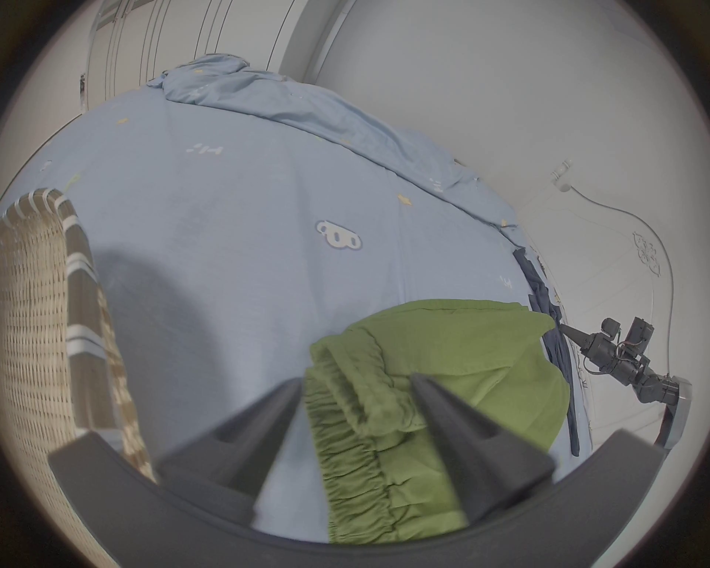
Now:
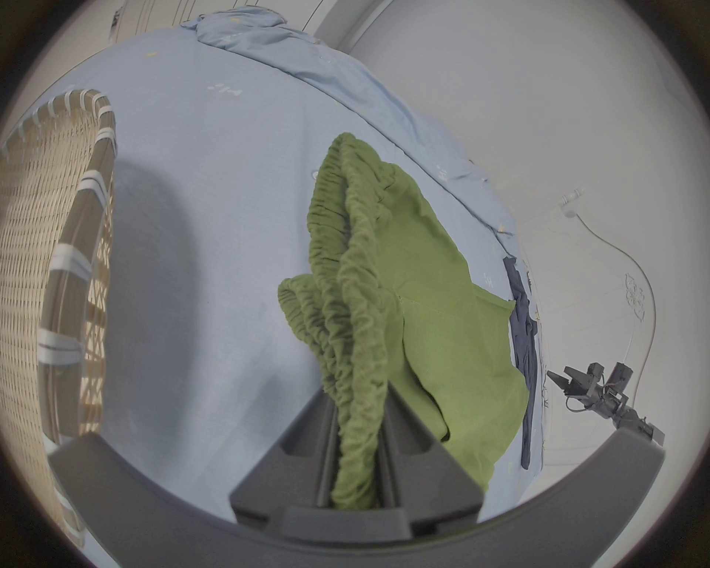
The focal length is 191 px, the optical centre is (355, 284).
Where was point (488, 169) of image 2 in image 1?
[474, 164]
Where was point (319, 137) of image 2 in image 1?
[311, 182]
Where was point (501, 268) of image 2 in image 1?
[514, 263]
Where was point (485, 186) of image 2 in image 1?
[479, 185]
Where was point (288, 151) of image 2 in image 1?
[284, 206]
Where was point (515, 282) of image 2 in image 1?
[530, 274]
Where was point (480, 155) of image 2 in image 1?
[464, 152]
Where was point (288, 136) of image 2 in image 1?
[280, 189]
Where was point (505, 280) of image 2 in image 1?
[520, 274]
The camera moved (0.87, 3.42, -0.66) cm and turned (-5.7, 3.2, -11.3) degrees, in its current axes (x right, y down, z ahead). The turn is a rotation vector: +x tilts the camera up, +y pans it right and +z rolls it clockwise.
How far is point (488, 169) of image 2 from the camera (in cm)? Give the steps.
Same point in image 1: (474, 164)
Lens distortion: too large to triangulate
Depth ≈ 119.6 cm
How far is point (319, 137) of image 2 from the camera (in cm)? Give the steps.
Same point in image 1: (311, 182)
Lens distortion: too large to triangulate
Depth ≈ 22.0 cm
